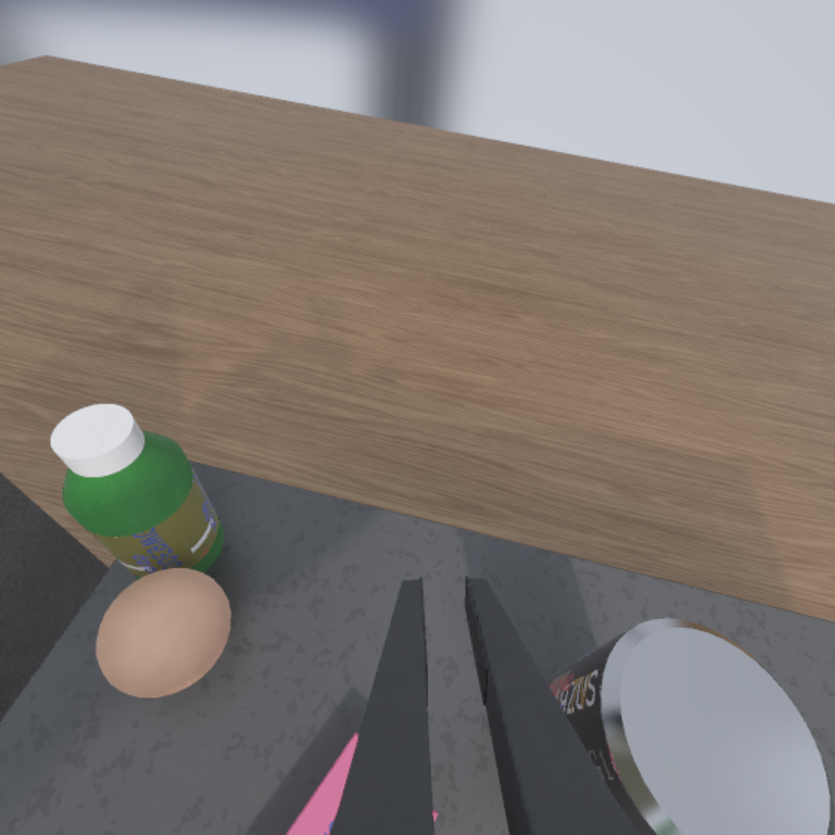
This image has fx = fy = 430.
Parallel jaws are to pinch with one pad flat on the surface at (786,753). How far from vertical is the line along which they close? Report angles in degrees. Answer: 0
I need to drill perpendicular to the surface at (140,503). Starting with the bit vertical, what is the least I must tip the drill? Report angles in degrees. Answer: 59
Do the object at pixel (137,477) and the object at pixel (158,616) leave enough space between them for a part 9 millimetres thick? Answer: No.
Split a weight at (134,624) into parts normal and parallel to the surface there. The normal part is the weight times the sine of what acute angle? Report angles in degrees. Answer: 78
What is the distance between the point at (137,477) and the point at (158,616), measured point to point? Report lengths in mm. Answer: 62
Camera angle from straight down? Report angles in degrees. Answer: 41
